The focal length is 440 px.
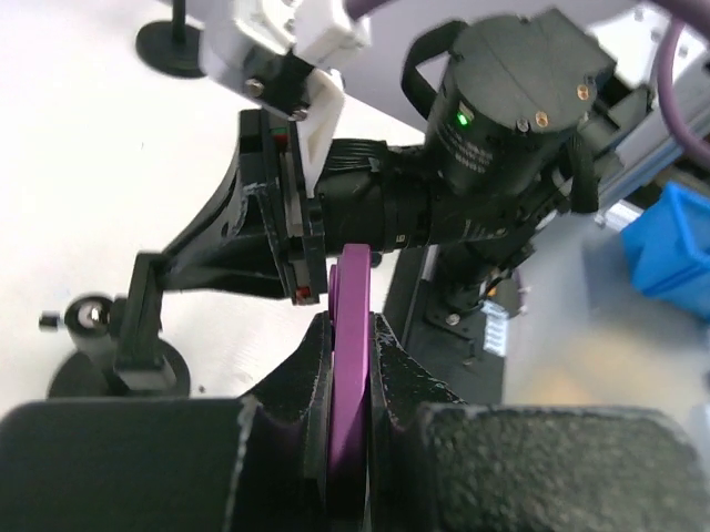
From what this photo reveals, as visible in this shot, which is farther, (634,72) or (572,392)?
(572,392)

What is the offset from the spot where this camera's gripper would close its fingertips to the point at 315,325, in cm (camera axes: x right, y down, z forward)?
(-1.1, -0.1, -1.8)

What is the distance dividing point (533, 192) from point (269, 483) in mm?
214

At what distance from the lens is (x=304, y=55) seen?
141mm

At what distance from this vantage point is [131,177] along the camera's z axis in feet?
1.625

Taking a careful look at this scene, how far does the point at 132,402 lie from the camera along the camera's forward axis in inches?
1.37

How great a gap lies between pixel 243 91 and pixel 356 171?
7.5 cm

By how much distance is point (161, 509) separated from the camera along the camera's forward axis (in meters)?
0.029

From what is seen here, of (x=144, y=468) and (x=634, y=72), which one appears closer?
(x=144, y=468)

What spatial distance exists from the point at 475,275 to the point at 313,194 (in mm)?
379

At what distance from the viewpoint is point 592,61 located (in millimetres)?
168

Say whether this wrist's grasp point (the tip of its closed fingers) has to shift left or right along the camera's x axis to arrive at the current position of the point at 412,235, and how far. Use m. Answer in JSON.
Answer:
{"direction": "right", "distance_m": 0.030}

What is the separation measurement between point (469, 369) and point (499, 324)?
91 millimetres

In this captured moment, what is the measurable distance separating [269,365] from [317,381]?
369 millimetres

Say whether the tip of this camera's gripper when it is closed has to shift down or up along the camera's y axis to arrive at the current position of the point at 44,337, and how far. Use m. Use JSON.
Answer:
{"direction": "down", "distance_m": 0.040}

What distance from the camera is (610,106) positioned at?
24.1cm

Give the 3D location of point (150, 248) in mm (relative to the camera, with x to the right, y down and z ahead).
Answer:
(-219, -26, 458)

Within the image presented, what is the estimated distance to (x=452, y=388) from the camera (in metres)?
0.494

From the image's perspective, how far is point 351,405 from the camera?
0.306 ft

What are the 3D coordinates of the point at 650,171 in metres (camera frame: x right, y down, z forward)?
(0.486, -0.169, 0.713)

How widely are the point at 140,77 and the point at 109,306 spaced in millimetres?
465

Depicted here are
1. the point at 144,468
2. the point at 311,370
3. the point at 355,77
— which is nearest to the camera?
the point at 144,468

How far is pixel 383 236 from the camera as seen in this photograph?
0.735 feet

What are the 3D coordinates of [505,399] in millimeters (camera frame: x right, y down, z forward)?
(176, 150, 515)

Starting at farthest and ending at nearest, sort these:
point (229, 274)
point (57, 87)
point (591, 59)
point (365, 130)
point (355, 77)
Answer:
1. point (355, 77)
2. point (365, 130)
3. point (57, 87)
4. point (229, 274)
5. point (591, 59)

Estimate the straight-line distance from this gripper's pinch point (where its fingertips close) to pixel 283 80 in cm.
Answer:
8.7

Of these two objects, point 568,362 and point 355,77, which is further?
point 355,77
